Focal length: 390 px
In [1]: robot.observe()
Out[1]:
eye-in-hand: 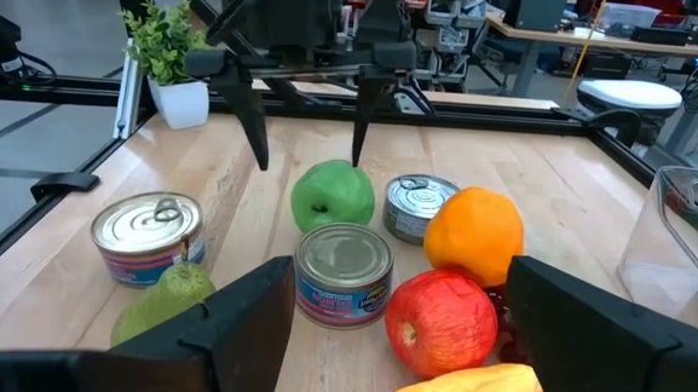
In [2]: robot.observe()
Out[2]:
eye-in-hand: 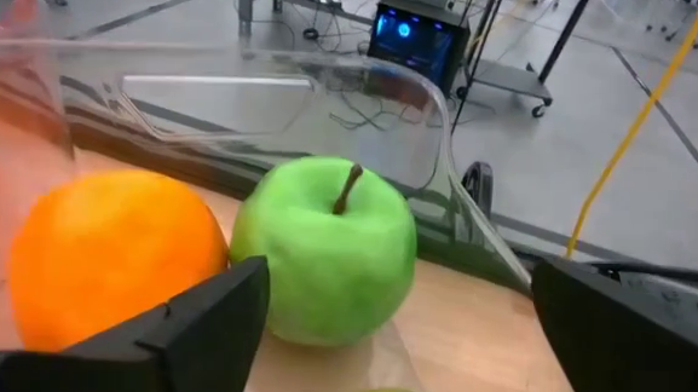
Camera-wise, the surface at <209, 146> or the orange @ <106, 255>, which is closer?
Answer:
orange @ <106, 255>
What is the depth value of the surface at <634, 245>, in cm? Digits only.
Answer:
163.7
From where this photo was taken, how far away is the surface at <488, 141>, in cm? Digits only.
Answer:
207.4
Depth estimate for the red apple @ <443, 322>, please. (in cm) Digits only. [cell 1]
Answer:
23.7
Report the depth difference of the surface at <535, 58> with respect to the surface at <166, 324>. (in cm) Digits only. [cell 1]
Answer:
217.0
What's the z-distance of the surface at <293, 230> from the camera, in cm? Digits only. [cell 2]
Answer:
13.7
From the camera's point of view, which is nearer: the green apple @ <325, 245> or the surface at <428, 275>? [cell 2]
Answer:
green apple @ <325, 245>
